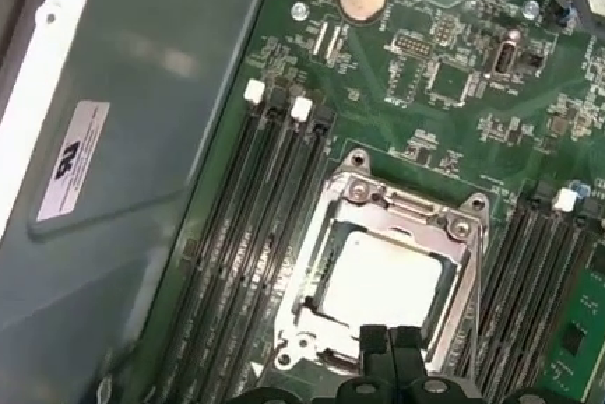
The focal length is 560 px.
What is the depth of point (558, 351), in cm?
23.0
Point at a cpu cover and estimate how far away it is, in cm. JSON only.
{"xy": [396, 213], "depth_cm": 23.6}
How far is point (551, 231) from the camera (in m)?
0.239
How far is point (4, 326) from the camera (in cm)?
13.0
